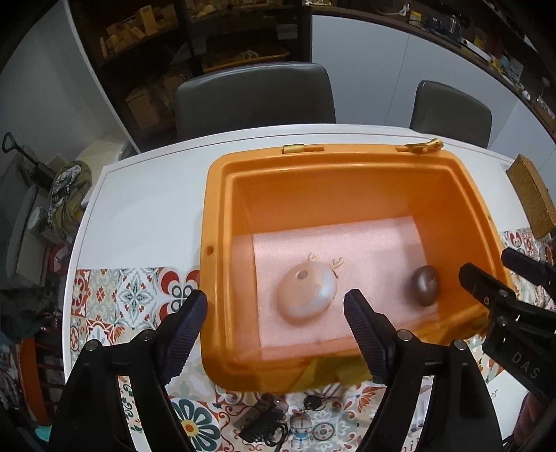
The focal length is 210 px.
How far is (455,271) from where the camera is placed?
0.654 ft

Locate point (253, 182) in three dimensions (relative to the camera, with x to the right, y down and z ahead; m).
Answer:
(-0.022, -0.052, 0.203)

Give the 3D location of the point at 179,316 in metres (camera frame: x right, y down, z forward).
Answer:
(-0.043, 0.036, 0.085)

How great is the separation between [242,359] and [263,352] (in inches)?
3.87

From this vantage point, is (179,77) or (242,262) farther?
(179,77)

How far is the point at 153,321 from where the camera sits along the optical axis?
0.863 feet

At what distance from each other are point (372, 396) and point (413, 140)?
0.519 metres

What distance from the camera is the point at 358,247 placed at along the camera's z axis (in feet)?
0.926

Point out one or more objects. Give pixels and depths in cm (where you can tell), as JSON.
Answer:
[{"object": "patterned tile-print mat", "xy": [122, 296], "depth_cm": 28.1}, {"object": "orange plastic bin", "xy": [215, 215], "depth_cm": 16.1}, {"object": "charm", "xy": [299, 421]}, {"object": "pink foam sheet", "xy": [348, 243], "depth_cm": 28.6}, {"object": "pale round deer-shaped gadget", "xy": [308, 294], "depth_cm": 22.8}]

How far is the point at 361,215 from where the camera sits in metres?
0.279

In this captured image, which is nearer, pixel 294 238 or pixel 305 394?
pixel 305 394

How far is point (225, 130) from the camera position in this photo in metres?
0.456

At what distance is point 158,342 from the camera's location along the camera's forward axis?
0.068m

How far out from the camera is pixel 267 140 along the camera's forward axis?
0.403 m

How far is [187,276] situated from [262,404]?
207mm

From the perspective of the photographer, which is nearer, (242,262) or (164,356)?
(164,356)

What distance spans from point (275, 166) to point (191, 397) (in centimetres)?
30.9

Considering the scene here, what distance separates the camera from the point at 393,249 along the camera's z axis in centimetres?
27.7
